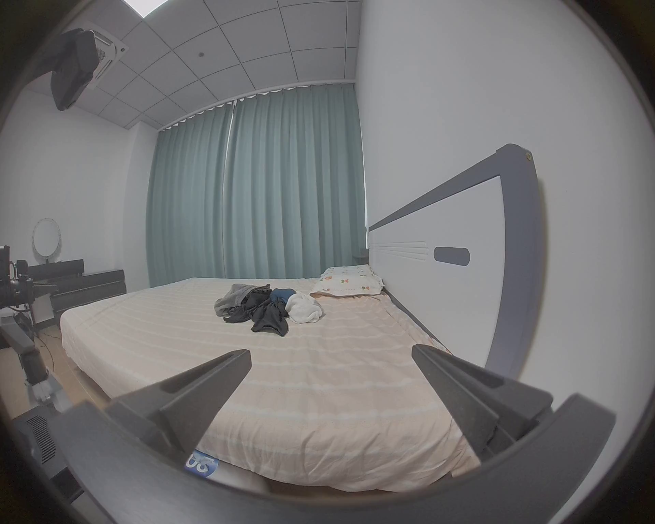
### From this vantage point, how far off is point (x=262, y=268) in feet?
6.5

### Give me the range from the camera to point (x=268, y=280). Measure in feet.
5.3

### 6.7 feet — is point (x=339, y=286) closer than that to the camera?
Yes.

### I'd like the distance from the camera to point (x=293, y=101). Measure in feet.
5.9

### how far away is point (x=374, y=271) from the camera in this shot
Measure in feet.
4.4

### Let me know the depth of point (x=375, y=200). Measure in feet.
4.3

